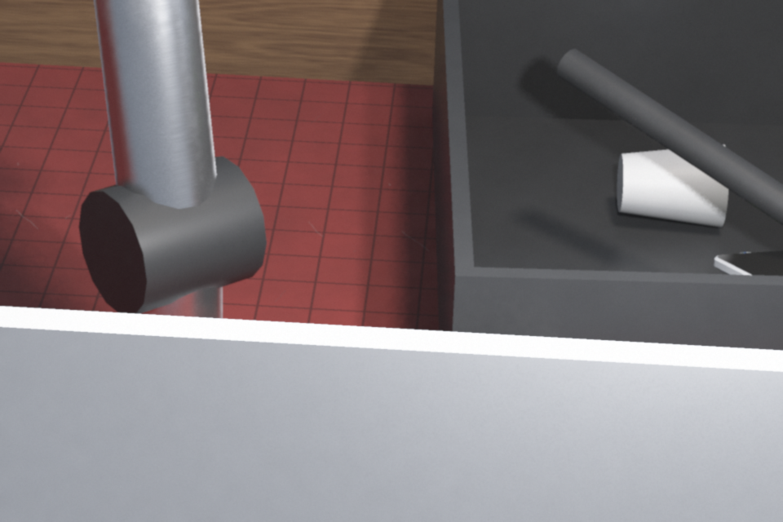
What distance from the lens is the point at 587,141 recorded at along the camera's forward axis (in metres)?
2.087

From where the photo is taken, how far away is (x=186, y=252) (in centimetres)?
157.3

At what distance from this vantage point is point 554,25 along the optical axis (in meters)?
2.082

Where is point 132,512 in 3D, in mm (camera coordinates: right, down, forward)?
(-140, 136, 1291)

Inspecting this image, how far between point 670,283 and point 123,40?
38.3cm

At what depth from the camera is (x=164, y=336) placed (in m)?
1.236

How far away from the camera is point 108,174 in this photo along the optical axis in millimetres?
2010

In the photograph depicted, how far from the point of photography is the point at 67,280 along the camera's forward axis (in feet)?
6.073

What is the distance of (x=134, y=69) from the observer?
154.0cm

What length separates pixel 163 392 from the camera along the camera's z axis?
125.3cm

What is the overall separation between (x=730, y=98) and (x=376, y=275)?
42.4 centimetres

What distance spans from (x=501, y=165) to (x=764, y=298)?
1.758 ft

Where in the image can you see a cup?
(669, 189)

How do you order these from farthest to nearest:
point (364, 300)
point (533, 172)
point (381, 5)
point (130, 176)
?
point (381, 5)
point (533, 172)
point (364, 300)
point (130, 176)

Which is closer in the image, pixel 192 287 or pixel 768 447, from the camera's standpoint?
pixel 768 447

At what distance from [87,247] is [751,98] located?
73.6 cm

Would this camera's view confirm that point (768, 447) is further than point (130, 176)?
No

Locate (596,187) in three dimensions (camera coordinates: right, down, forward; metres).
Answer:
(0.172, -0.062, 2.011)
